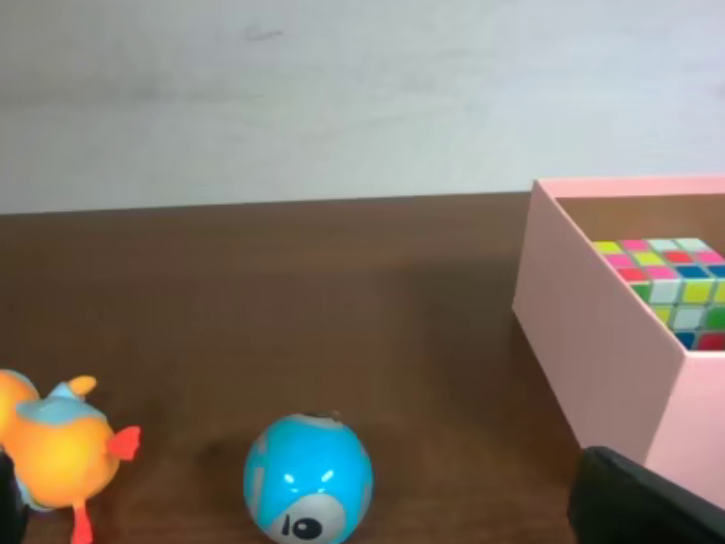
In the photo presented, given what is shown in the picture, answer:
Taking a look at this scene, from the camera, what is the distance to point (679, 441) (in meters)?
0.255

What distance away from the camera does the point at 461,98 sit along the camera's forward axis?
23.01 inches

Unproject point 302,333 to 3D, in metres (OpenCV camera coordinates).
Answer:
(-0.044, 0.044, 0.414)

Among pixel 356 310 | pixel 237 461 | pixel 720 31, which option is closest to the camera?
pixel 237 461

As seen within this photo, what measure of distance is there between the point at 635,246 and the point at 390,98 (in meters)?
0.277

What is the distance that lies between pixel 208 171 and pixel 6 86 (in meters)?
0.211

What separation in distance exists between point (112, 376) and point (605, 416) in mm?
294

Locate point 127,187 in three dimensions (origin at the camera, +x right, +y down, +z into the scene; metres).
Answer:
(-0.251, -0.090, 0.593)

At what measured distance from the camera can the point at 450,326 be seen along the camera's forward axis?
0.426m

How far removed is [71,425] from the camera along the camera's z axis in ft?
0.865

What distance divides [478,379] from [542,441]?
58 mm

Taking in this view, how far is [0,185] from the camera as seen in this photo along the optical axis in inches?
22.69

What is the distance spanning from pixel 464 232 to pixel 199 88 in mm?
291

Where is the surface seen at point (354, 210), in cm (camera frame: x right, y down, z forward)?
(-1.0, -6.3, 60.2)

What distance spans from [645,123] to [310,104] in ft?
1.123

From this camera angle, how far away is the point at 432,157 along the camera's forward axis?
0.612m

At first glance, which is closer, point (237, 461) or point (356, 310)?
point (237, 461)

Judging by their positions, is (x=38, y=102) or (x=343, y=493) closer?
(x=343, y=493)

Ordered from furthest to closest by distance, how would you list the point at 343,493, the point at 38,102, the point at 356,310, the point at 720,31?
the point at 720,31 > the point at 38,102 > the point at 356,310 > the point at 343,493

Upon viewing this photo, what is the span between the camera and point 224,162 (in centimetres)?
59.1

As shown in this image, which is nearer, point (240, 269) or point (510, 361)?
point (510, 361)

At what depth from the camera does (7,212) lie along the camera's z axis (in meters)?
0.592

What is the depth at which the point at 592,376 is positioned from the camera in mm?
313
